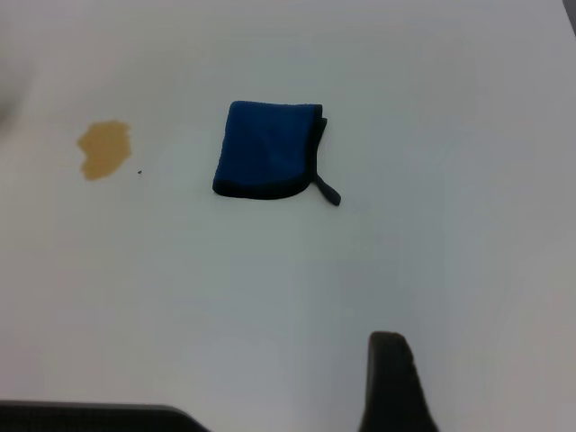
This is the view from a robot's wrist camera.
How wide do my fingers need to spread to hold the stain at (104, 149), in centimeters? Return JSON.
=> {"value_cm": 5.1}
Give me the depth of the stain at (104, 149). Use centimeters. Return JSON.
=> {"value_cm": 60.8}
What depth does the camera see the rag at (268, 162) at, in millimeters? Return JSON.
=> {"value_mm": 579}
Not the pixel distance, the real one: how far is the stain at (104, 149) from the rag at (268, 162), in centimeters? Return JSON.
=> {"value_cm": 18.5}
